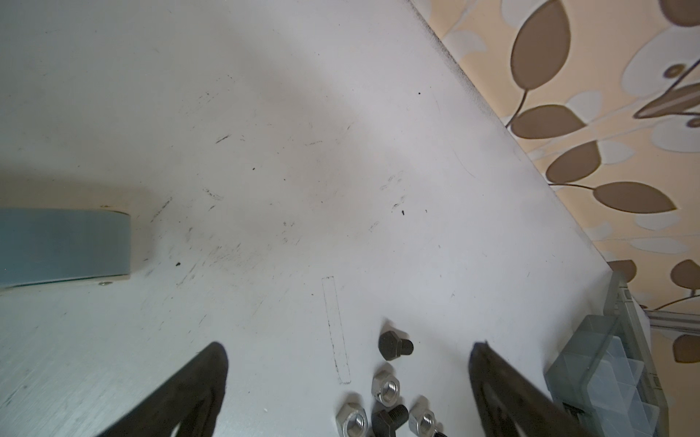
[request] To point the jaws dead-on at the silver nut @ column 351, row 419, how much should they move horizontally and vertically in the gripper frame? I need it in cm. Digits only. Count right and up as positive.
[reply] 0.2, -14.9
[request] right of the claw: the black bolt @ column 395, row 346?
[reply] Yes.
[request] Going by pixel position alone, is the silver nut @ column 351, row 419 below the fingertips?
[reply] Yes.
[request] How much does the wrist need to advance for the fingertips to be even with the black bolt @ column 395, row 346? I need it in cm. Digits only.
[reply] 9.1
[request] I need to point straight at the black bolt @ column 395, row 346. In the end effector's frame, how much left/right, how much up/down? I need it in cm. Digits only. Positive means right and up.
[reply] 4.4, -11.5
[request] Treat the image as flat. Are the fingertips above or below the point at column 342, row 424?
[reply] Above.
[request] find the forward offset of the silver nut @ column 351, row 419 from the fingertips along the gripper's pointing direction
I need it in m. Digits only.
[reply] 0.052
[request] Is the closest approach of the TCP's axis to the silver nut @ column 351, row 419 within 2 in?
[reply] No.
